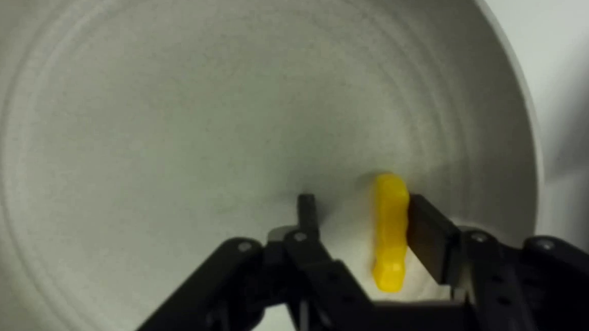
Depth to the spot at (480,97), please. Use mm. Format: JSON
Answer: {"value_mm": 151}
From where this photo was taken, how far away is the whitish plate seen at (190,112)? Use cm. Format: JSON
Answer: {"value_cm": 17.0}
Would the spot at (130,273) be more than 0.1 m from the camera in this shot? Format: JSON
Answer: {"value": true}
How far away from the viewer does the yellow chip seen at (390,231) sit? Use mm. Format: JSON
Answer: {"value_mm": 164}
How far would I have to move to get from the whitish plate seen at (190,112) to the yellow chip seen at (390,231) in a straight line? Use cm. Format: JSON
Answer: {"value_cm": 10.4}
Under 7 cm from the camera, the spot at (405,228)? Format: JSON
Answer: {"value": false}
